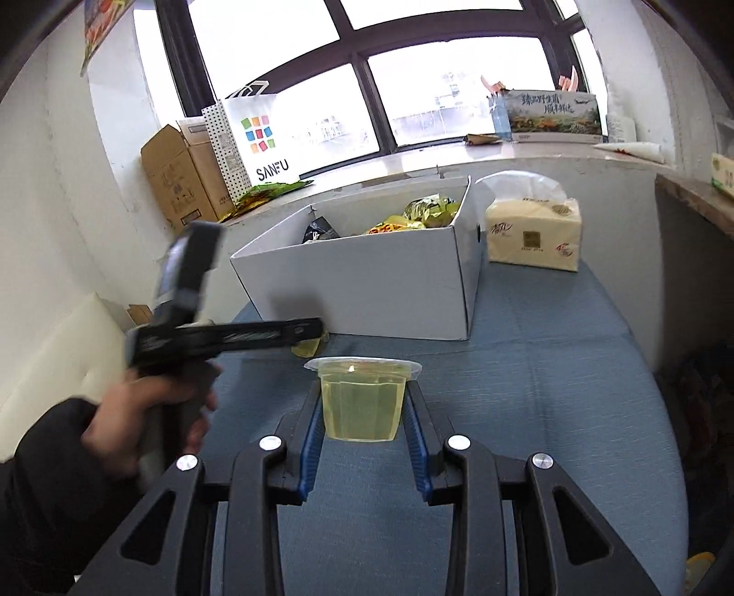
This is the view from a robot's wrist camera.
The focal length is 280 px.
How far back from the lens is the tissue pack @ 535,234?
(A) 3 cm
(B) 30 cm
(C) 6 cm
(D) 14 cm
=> (B)
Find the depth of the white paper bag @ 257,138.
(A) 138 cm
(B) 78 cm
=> (B)
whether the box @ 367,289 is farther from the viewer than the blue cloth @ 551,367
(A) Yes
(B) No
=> (A)
